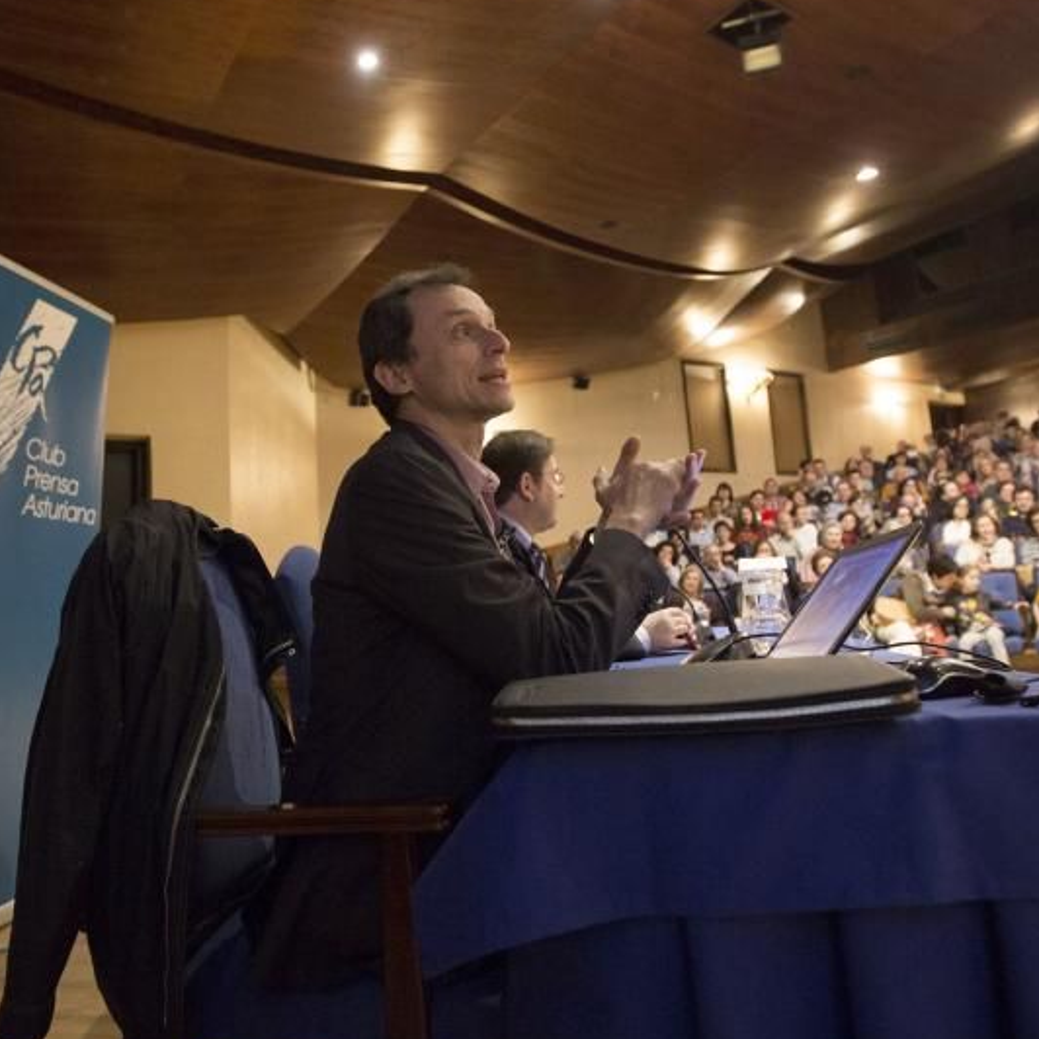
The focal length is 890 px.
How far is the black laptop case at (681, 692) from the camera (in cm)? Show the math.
Edge pixels: (491, 711), (918, 681)
Real size ≈ 33.3 cm
Size in the image = √((918 − 491)² + (711 − 681)²) = 428 px
Depth = focal length × real size / size in the image = 890 × 33.3 / 428 = 69.2 cm
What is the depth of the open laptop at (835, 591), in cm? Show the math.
Edge pixels: (767, 656), (920, 524)
Real size ≈ 24.2 cm
Size in the image = √((920 − 767)² + (656 − 524)²) = 202 px
Depth = focal length × real size / size in the image = 890 × 24.2 / 202 = 106.6 cm
